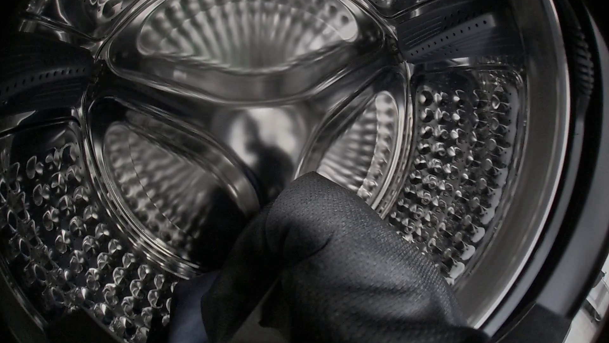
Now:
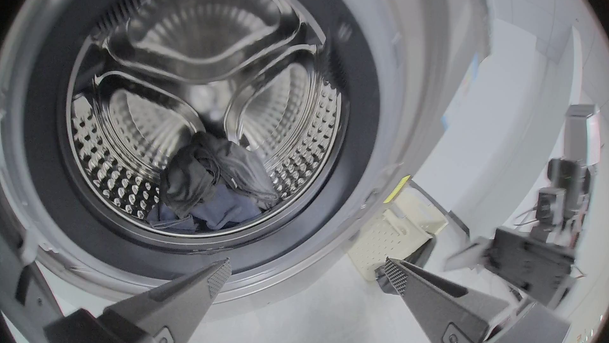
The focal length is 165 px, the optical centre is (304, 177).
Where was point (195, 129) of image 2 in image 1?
[236, 192]
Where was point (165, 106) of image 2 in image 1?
[185, 151]
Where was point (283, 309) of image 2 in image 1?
out of view
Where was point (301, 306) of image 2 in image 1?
out of view
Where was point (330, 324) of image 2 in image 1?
out of view
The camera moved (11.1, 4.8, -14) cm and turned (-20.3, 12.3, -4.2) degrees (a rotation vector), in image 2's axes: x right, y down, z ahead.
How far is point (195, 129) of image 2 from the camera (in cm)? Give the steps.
Match in image 1: (236, 192)
Lens distortion: too large to triangulate
Depth ≈ 29.6 cm
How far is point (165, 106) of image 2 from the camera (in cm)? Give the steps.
Match in image 1: (185, 151)
Lens distortion: too large to triangulate
Depth ≈ 24.9 cm
